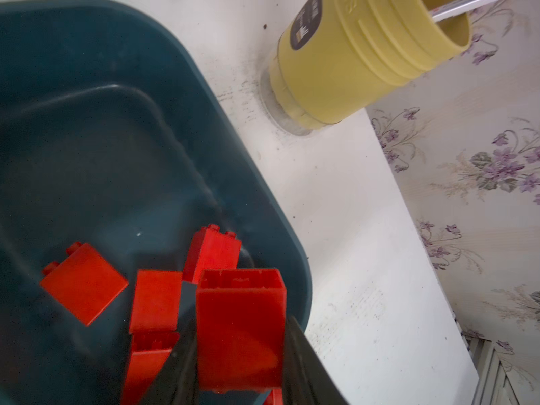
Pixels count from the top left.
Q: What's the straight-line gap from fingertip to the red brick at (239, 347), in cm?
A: Approximately 1.2 cm
